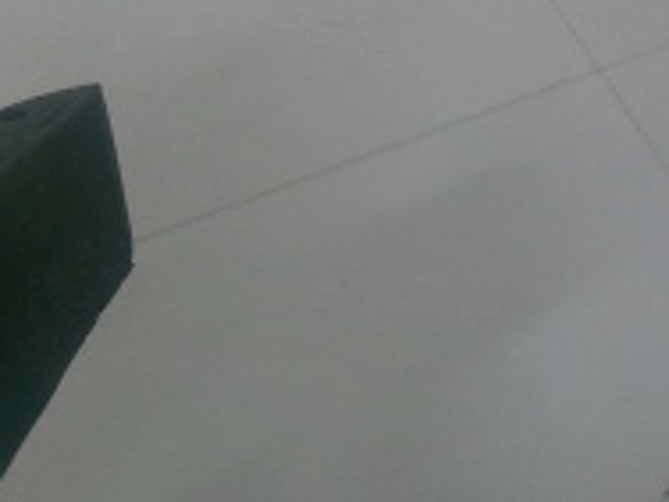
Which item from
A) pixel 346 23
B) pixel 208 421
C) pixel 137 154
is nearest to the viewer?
pixel 208 421

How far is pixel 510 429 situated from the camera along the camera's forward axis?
17.8cm

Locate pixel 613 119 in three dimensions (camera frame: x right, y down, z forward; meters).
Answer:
(0.080, -0.038, 0.212)

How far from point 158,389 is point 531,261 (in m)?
0.094

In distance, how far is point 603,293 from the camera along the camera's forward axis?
0.630 feet

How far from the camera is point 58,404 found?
174mm

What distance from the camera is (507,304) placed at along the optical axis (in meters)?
0.189

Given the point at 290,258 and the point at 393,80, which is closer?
the point at 290,258

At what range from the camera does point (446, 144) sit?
205 mm

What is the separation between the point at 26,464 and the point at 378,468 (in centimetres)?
7.2

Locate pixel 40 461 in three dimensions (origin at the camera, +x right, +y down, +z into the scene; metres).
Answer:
(-0.059, 0.042, 0.169)

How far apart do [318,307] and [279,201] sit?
0.096ft

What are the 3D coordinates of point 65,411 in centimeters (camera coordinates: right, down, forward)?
(-5.5, 3.3, 17.3)

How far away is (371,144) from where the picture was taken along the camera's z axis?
203 millimetres

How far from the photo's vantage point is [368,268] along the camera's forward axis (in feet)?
0.623

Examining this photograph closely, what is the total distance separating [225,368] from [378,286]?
40 mm

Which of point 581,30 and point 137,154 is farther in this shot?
point 581,30

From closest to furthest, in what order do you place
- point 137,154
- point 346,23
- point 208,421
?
point 208,421
point 137,154
point 346,23

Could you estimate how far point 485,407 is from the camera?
0.179 m

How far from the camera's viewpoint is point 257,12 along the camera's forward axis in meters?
0.217

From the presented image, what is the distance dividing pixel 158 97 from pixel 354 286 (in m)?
0.071

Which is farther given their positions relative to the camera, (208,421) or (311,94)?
(311,94)

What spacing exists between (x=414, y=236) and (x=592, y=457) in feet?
0.220
